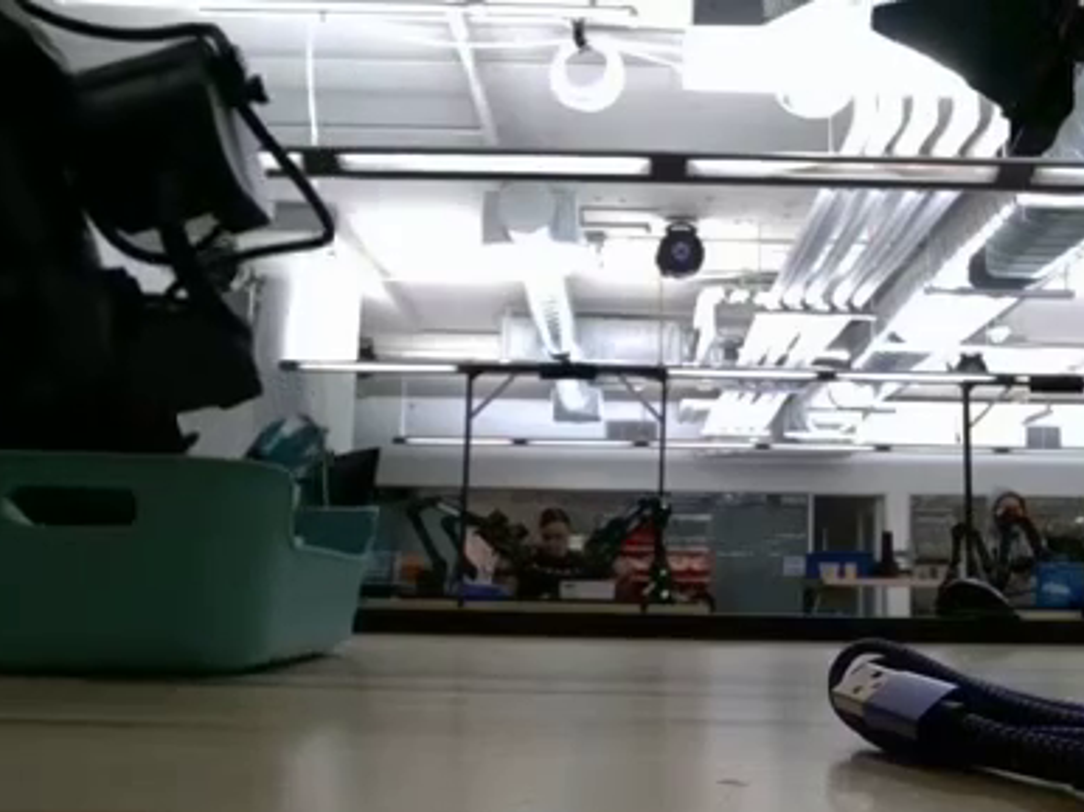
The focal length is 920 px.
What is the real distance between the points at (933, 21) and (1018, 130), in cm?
6.8
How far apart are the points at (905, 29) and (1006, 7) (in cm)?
4.7
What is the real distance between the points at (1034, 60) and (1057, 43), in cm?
1.1
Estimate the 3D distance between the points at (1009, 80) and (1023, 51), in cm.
1.4
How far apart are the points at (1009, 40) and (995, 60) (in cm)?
1.2
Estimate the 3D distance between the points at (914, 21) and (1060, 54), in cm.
7.2
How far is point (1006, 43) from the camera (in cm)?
40.7
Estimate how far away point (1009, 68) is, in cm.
40.5
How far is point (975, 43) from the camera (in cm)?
40.7
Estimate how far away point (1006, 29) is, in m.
0.408
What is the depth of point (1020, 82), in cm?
40.5
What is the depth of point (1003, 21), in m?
0.409
